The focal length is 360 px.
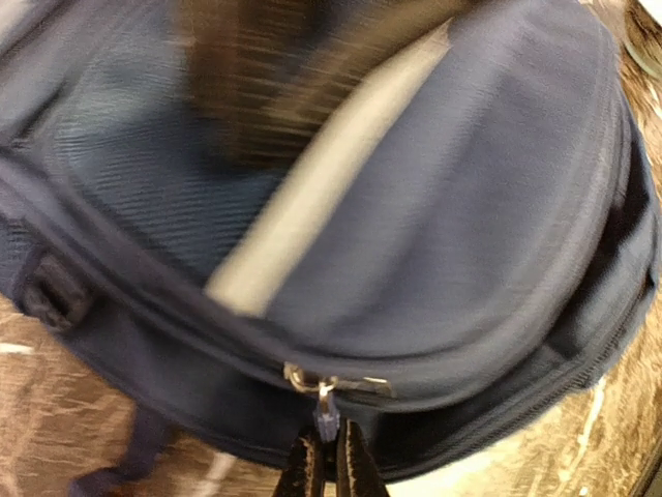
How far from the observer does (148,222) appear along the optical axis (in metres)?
0.087

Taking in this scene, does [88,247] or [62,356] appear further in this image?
[62,356]

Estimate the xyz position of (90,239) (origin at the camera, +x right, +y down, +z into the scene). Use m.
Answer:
(-0.071, -0.003, 0.093)

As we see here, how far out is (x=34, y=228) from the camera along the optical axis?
3.93 inches

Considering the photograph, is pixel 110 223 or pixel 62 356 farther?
pixel 62 356

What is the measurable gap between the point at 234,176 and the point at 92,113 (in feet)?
0.214

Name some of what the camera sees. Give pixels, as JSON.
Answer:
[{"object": "metal slider", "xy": [302, 378]}]

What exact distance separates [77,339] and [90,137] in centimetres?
7.9

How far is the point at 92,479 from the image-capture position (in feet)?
0.414

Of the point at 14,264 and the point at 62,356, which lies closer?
the point at 14,264

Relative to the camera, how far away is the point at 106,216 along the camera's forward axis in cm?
8.8

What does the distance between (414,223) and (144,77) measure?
0.100 m

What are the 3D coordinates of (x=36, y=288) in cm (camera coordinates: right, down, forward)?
(-11.7, 1.6, 11.3)

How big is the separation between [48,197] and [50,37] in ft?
0.262

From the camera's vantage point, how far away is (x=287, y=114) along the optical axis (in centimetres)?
7.2

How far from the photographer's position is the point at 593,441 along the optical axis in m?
0.133

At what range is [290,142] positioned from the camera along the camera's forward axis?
0.078 metres

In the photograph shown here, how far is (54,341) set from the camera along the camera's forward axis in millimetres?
148
